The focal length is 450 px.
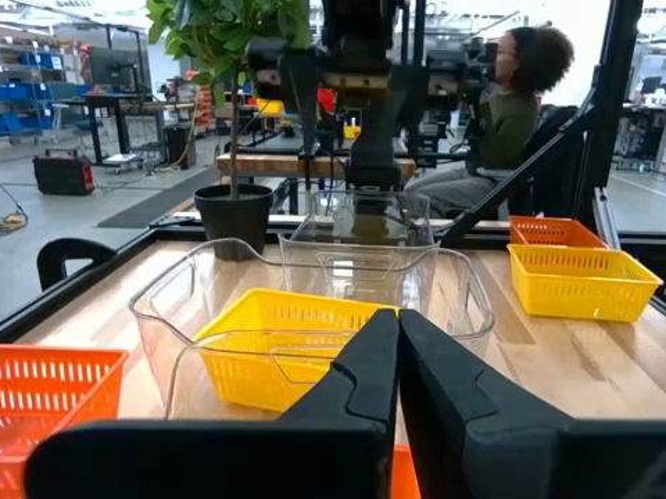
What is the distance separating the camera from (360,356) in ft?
0.254

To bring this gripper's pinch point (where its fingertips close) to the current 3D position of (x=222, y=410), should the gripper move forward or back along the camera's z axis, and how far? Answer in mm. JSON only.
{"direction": "forward", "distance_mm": 276}

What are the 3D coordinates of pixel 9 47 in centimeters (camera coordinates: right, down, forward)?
(-323.9, -202.3, 470.8)

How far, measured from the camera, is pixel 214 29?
574mm

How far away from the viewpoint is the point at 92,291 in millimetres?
624

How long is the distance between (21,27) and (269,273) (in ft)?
18.167

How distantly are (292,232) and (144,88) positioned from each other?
506.7cm

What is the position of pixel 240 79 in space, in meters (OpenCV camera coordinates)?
(-0.129, -0.240, 0.646)

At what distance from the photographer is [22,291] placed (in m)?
2.787

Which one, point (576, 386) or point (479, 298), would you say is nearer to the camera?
point (576, 386)

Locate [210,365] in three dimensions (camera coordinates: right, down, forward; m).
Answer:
(-0.102, 0.097, 0.383)

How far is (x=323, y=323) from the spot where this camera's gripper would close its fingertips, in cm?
35.5

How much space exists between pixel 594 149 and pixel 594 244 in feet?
0.598

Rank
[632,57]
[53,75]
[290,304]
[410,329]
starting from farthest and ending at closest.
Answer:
[53,75] → [632,57] → [290,304] → [410,329]

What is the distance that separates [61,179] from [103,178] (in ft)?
2.018

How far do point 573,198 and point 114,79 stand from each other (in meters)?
5.354

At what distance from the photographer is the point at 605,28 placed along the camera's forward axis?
26.39 inches

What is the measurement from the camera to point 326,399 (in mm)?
63

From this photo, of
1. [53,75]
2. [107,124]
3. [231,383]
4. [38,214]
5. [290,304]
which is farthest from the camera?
[107,124]

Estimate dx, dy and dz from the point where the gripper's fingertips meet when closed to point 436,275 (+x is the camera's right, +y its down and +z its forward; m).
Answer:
(0.139, 0.019, 0.563)

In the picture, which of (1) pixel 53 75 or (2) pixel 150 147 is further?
(2) pixel 150 147

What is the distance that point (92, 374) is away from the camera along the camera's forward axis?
1.212ft

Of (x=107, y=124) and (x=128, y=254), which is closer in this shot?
(x=128, y=254)

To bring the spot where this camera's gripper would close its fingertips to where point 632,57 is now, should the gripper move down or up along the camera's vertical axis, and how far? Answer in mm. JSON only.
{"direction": "up", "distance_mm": 319}

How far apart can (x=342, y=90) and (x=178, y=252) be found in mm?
463

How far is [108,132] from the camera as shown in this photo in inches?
224.90

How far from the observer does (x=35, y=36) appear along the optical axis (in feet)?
15.637
